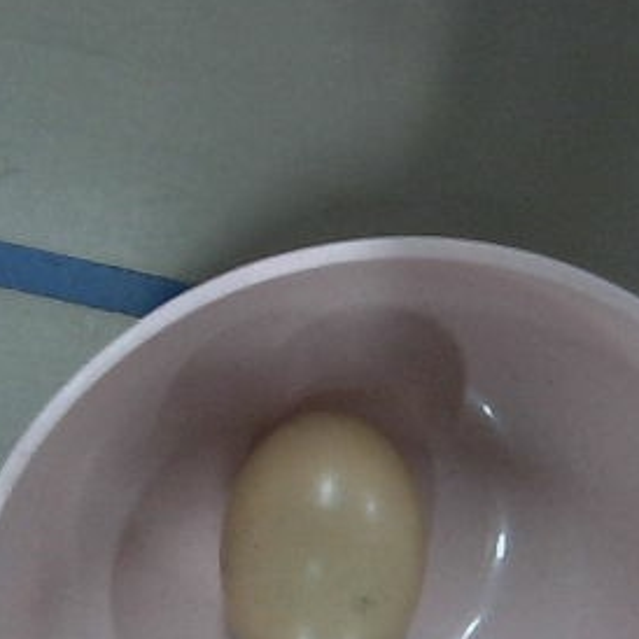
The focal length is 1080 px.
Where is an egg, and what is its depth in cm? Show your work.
Location: (322, 546)
Endpoints: (223, 541), (422, 566)
Size in the image = √((422 - 223)² + (566 - 541)²) = 201 px
True size ≈ 3.9 cm
Distance = focal length · true size / size in the image = 1080 · 3.9 / 201 = 21.0 cm
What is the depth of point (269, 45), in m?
0.21
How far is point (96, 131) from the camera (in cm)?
21.3
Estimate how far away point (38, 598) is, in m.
0.19
